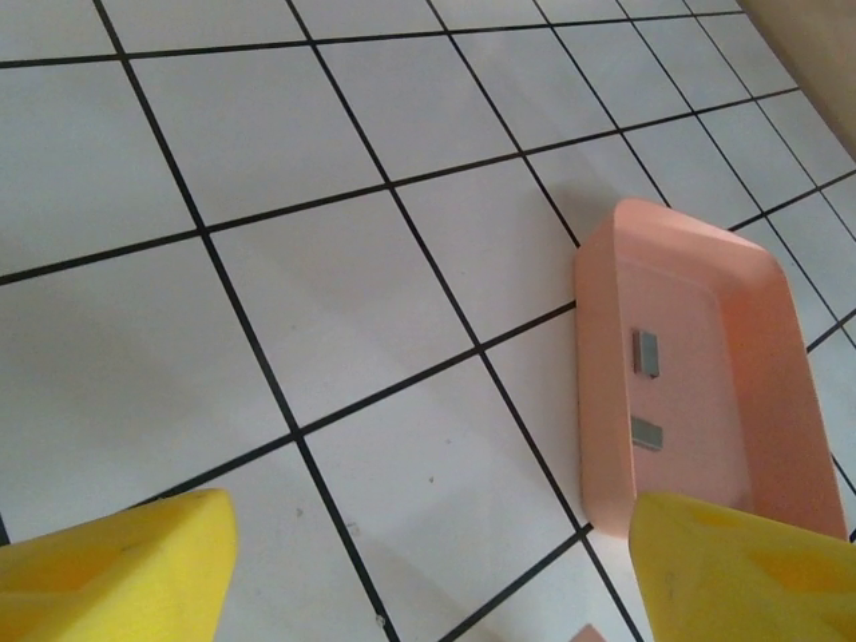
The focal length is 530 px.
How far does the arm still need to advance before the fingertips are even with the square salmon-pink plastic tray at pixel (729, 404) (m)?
0.19 m
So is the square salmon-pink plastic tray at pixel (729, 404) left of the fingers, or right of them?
Right
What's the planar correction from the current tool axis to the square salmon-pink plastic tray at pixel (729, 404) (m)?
0.18 m right, 0.11 m down
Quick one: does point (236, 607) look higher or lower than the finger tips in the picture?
Lower
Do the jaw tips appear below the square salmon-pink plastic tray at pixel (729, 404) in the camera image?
Yes
